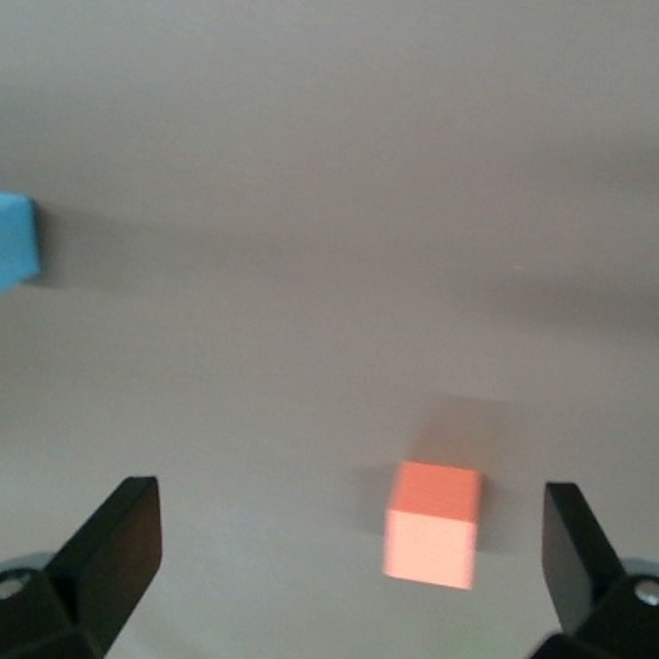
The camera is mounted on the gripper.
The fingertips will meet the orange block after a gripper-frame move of thirty-seven millimetres to the right, one hundred sixty-four millimetres down and two hundred eighty-seven millimetres forward.
